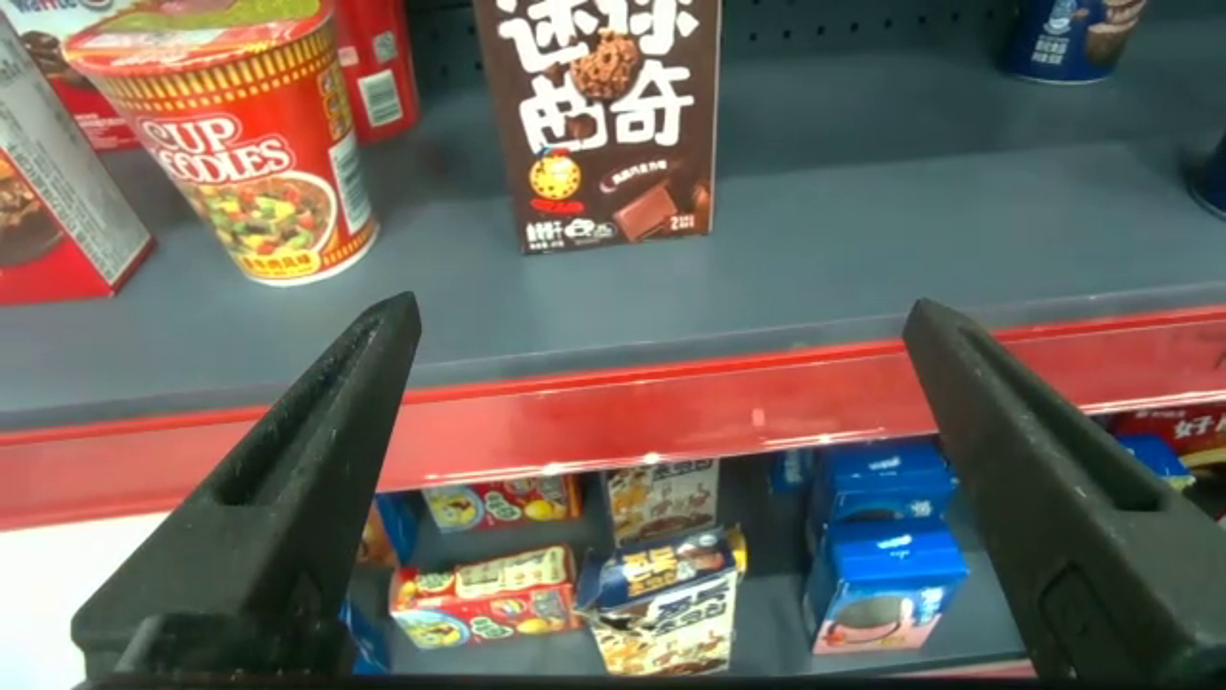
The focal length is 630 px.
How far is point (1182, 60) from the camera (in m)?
0.394
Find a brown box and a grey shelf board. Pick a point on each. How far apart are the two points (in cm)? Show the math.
Brown box: at (602, 68), depth ≈ 22.0 cm
Grey shelf board: at (930, 179), depth ≈ 30.6 cm
Gap across the image ≈ 15.9 cm
Depth gap = 30.6 - 22.0 = 8.6 cm
Total distance = √(gap across the image² + depth gap²) = √(15.9² + 8.6²) = 18.1 cm
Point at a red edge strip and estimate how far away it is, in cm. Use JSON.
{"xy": [734, 405], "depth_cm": 23.0}
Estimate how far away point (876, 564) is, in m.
0.427
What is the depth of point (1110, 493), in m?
0.079
